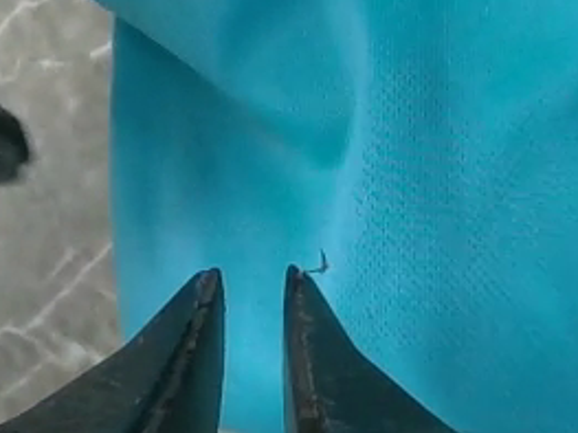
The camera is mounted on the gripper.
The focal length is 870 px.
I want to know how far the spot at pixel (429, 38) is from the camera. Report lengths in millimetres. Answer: 193 mm
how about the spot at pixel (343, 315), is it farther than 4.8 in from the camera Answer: yes
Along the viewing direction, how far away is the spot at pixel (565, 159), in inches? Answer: 7 in
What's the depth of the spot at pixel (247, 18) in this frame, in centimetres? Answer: 22 cm
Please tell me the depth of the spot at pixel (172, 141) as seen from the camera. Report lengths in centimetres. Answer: 28 cm
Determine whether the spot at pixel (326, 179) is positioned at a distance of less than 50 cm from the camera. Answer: yes
